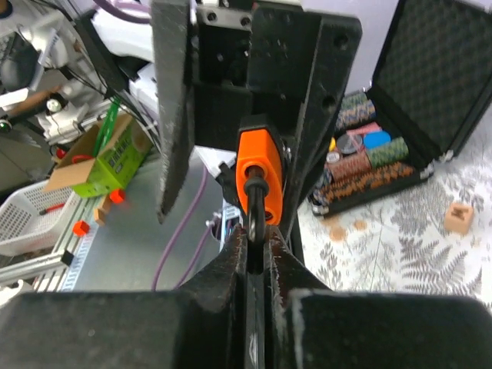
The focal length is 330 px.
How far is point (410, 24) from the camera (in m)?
0.614
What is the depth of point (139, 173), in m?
0.904
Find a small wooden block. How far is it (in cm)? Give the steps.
Location: (460, 214)
Endpoints: (454, 231), (462, 204)
Size in the image = sqrt((462 - 454)^2 + (231 - 204)^2) = 28 px
Actual size ≈ 4.0 cm
Depth = focal length * actual size / size in the image = 330 * 4.0 / 28 = 47.1 cm
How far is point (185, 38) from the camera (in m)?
0.177
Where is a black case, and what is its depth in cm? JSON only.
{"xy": [455, 45], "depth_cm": 50.8}
